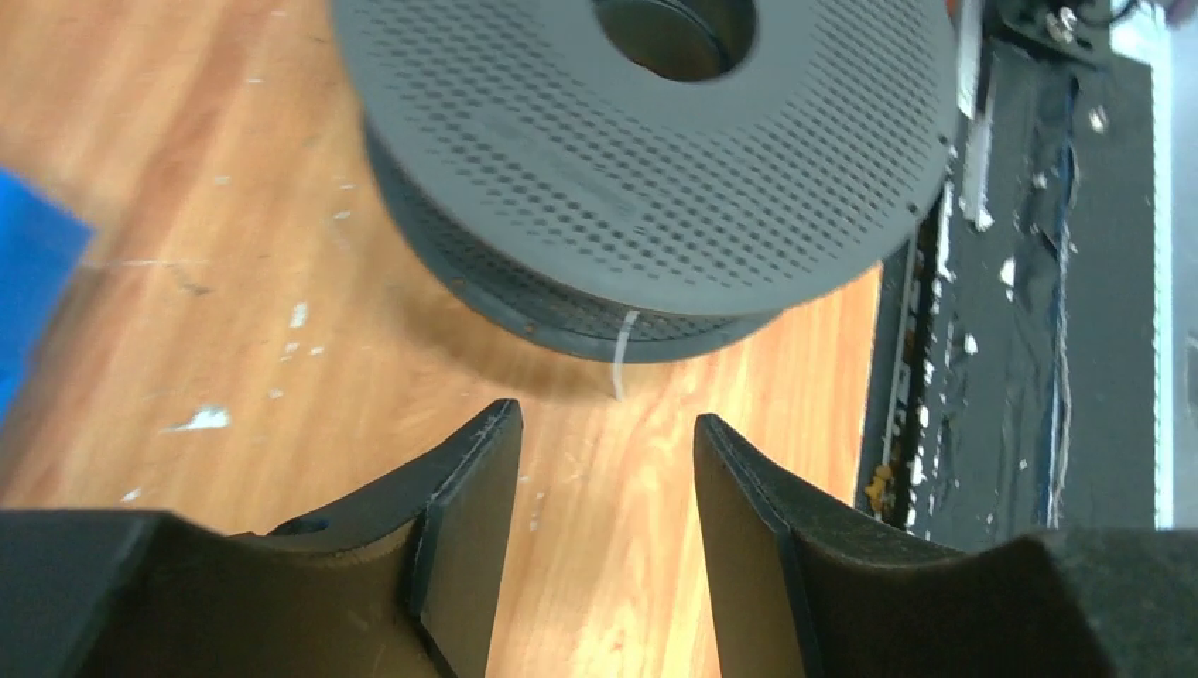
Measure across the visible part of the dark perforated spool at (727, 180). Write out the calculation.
True size ~ 18.8 cm
Edges: (380, 180), (941, 180)
Apparent size = 941 - 380 = 561 px
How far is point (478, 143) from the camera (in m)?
0.16
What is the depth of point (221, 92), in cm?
21.2
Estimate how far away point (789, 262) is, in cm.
17.1
